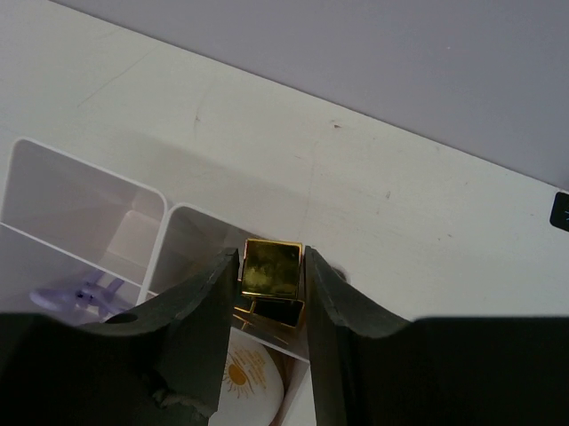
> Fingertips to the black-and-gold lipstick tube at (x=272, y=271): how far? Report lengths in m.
Around 0.014 m to the black-and-gold lipstick tube at (x=272, y=271).
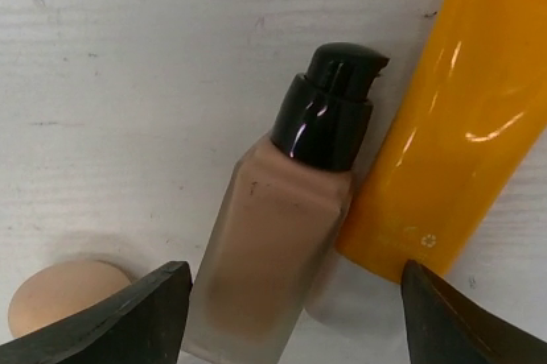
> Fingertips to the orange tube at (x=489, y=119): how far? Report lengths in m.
Around 0.068 m to the orange tube at (x=489, y=119).
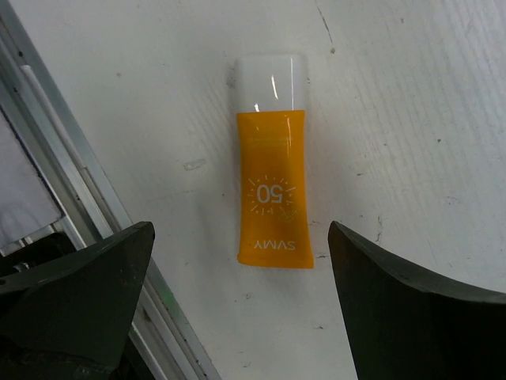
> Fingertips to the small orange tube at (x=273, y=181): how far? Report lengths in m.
Around 0.033 m to the small orange tube at (x=273, y=181).
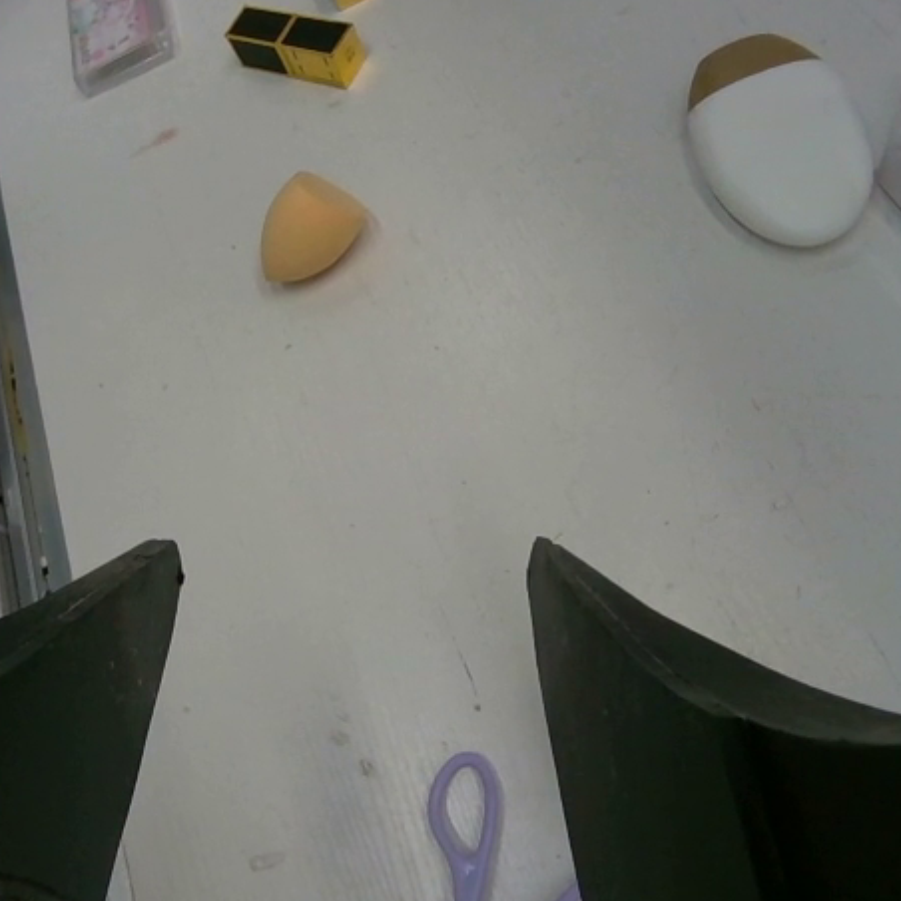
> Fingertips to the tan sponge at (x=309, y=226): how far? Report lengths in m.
Around 0.238 m to the tan sponge at (x=309, y=226).
